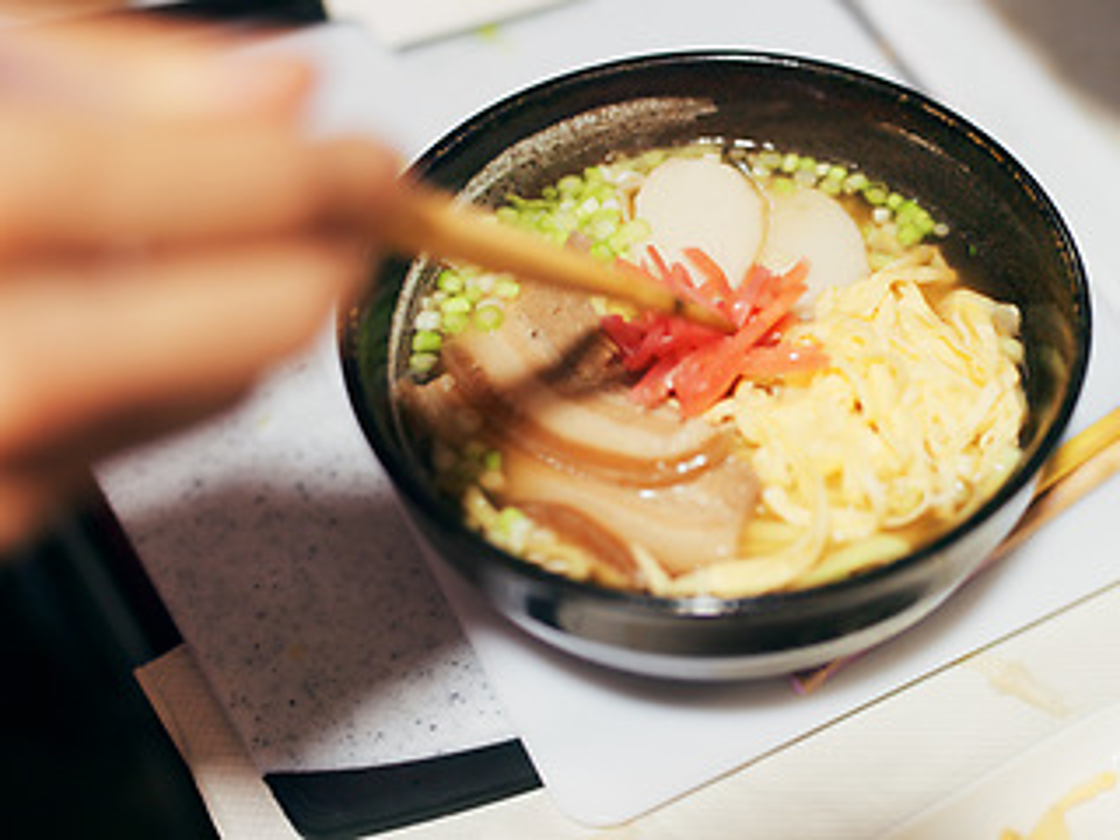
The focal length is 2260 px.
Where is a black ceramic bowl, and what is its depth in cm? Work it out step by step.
Position in the image: (789, 124)
Edge pixels: (453, 565), (985, 138)
Span in the image = √((985 − 453)² + (565 − 138)²) = 682 px
Physical span ≈ 16.1 cm
Distance = focal length × physical span / span in the image = 2260 × 16.1 / 682 = 53.4 cm
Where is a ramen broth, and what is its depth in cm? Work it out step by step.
Position in the image: (715, 411)
Edge pixels: (400, 397), (1016, 362)
Span in the image = √((1016 − 400)² + (397 − 362)²) = 617 px
Physical span ≈ 14.0 cm
Distance = focal length × physical span / span in the image = 2260 × 14.0 / 617 = 51.3 cm
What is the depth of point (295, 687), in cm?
51.7
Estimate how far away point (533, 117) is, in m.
0.54
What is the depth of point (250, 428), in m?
0.56
